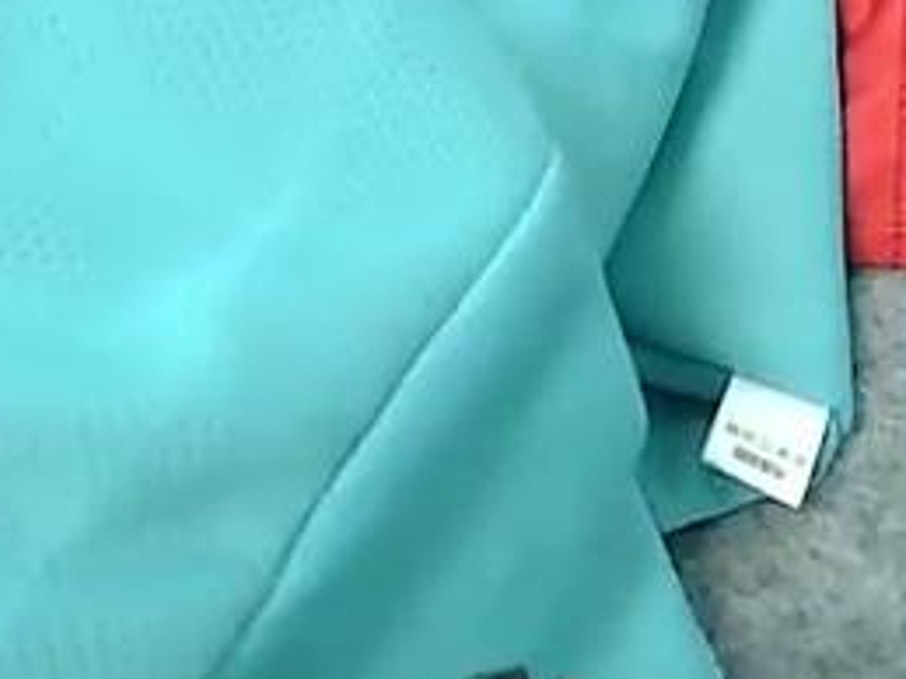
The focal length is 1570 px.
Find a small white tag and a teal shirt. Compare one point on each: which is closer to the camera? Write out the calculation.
Small white tag: at (771, 432), depth ≈ 19.3 cm
Teal shirt: at (173, 124), depth ≈ 12.7 cm
Comparison: 12.7 < 19.3
Closer: teal shirt
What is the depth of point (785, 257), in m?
0.20
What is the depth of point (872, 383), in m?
0.21
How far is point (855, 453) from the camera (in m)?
0.21
